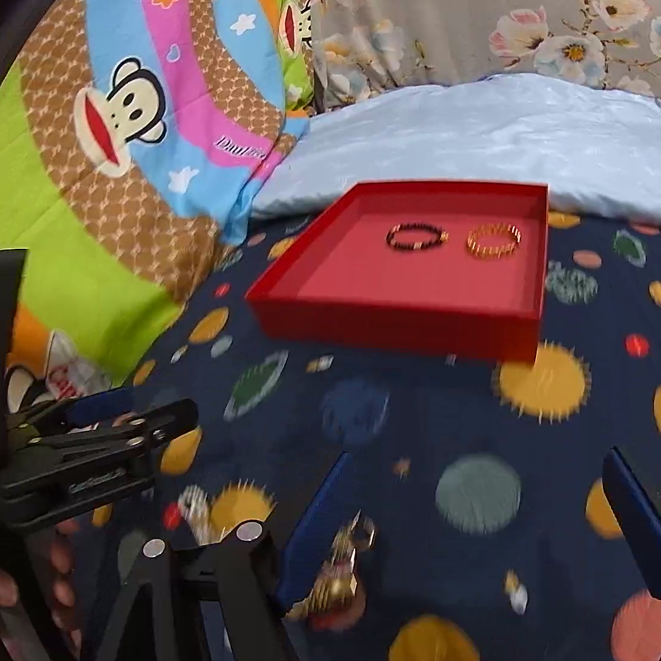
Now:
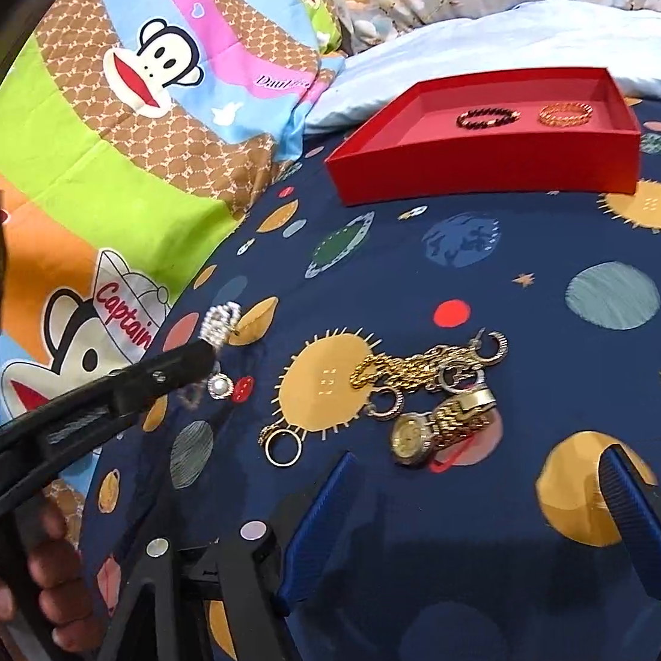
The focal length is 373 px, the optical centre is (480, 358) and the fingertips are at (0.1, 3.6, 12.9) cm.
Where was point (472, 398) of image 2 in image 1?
[338, 585]
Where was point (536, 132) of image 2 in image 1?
[441, 297]
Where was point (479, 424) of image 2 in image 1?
[346, 601]
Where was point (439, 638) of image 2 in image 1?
out of view
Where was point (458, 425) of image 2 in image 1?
[328, 602]
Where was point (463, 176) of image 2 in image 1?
[367, 336]
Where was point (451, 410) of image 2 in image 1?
[325, 586]
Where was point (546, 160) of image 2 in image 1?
[444, 333]
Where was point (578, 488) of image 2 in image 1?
[420, 657]
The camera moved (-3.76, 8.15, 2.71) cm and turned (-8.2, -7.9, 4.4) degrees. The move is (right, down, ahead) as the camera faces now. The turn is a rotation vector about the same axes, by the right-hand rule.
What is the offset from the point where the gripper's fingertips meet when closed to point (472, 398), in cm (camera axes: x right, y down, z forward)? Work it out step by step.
Same point in image 1: (338, 585)
Lens distortion: too large to triangulate
Estimated depth ≈ 15.2 cm
Right of the camera = (x − centre x) × depth ÷ focal length = (472 − 480) × 15.2 ÷ 373 = -0.3 cm
Down from the camera = (y − centre y) × depth ÷ focal length = (398 − 358) × 15.2 ÷ 373 = 1.6 cm
From the fingertips = (right, down, depth) − fingertips = (-0.3, 1.6, 15.2) − (0.1, 3.6, 12.9) = (-0.4, -2.0, 2.3) cm
Between the fingers? no
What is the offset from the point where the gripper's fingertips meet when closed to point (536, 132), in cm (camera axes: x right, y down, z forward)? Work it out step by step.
Same point in image 1: (441, 297)
Lens distortion: too large to triangulate
Estimated depth ≈ 20.9 cm
Right of the camera ≈ 3.7 cm
Down from the camera ≈ -14.7 cm
From the fingertips = (right, down, depth) − fingertips = (3.7, -14.7, 20.9) − (0.1, 3.6, 12.9) = (3.6, -18.3, 8.0) cm
Between the fingers? no
